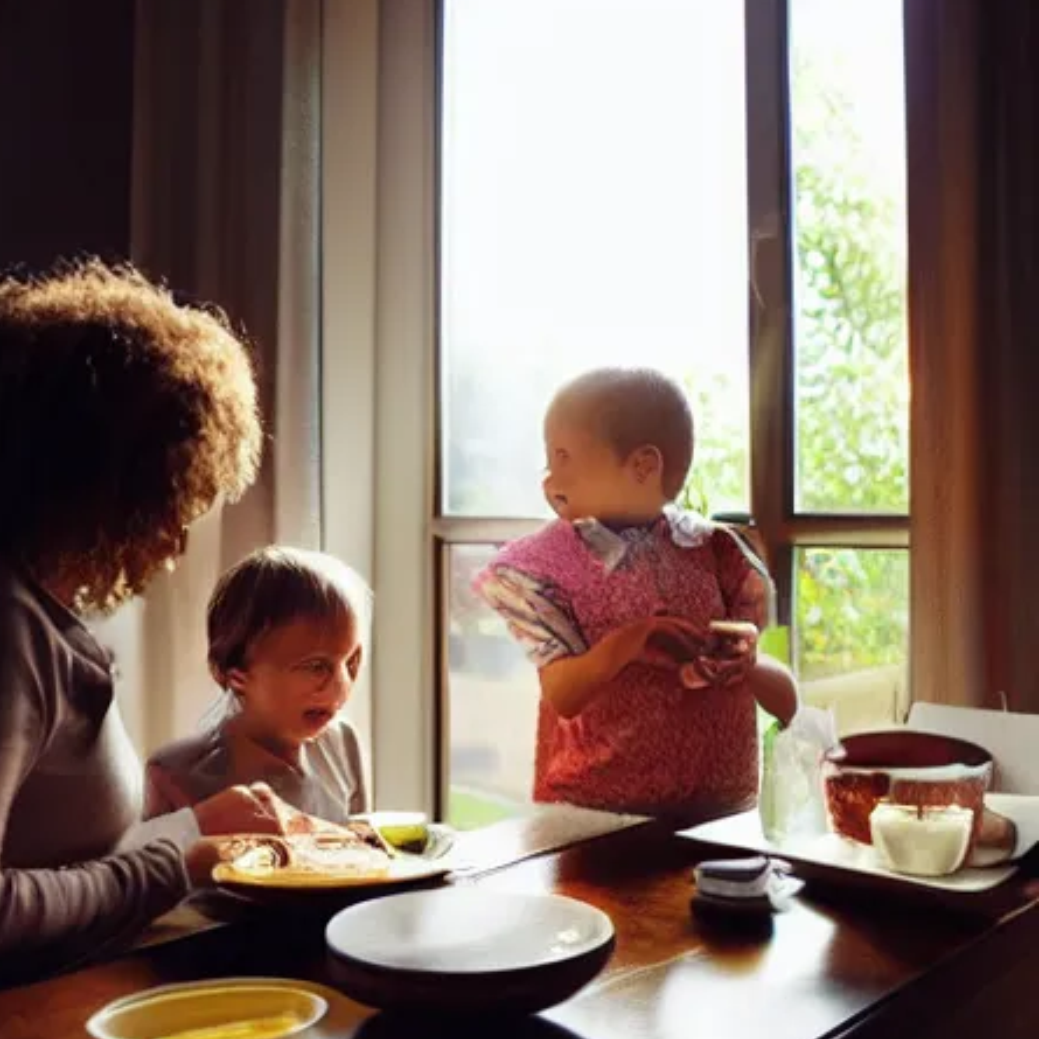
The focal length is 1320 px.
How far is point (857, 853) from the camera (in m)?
1.204
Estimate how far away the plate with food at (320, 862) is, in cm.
114.7
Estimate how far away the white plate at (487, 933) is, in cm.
91.6
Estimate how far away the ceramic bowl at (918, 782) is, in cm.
121.3
